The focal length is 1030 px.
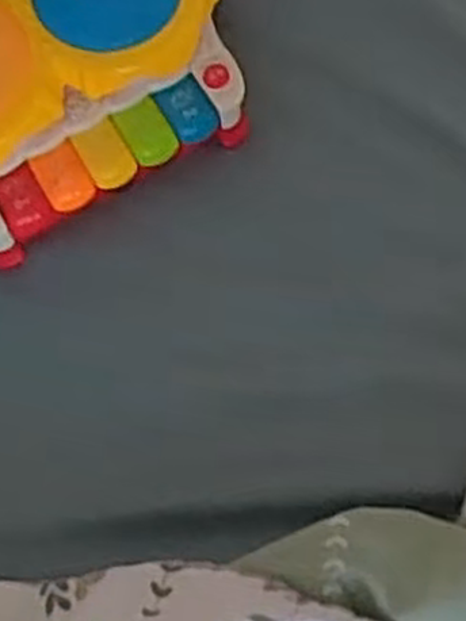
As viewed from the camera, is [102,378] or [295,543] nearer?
[295,543]

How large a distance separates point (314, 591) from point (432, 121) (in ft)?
0.968

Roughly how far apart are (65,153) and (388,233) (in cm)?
19.3

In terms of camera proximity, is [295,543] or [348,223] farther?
[348,223]

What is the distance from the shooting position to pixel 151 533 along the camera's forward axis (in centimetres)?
55.8

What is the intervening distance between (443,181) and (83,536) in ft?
0.962

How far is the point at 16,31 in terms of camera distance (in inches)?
22.21

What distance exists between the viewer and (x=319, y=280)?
0.596 metres

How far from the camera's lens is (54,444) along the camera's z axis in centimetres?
58.0

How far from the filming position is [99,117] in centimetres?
59.1

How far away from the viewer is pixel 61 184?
22.93 inches

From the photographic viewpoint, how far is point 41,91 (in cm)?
56.3

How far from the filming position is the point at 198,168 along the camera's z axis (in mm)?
621

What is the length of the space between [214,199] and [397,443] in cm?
17.9

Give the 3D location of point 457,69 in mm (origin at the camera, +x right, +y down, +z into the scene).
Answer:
(140, -151, 635)

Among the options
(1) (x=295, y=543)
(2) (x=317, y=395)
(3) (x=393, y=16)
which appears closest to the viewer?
(1) (x=295, y=543)

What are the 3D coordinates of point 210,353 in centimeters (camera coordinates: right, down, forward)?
(-1.2, 2.4, 58.3)

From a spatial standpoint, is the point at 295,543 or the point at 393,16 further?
the point at 393,16

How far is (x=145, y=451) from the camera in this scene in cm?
57.5

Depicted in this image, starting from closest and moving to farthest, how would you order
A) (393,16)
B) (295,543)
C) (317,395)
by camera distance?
(295,543) → (317,395) → (393,16)

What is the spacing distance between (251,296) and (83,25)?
0.185m

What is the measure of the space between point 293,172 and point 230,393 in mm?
142

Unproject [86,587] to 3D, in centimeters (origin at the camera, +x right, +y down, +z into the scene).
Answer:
(-7.5, 14.3, 53.6)
